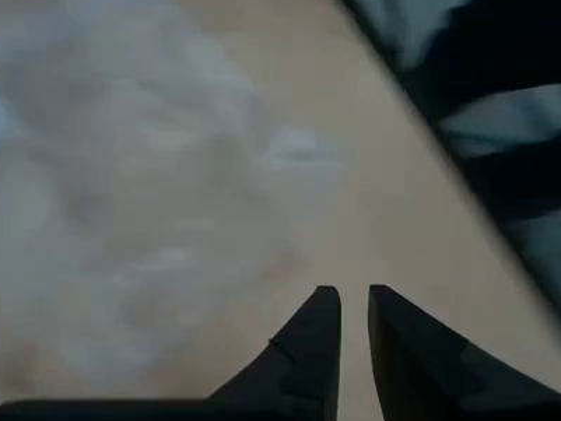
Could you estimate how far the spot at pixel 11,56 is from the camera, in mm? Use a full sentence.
Along the camera's viewing axis, the spot at pixel 11,56 is 214 millimetres out.
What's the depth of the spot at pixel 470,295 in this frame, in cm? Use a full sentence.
Seen from the camera, the spot at pixel 470,295 lies at a depth of 24 centimetres.
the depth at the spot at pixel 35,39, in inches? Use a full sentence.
Looking through the camera, the spot at pixel 35,39 is about 9 inches away.
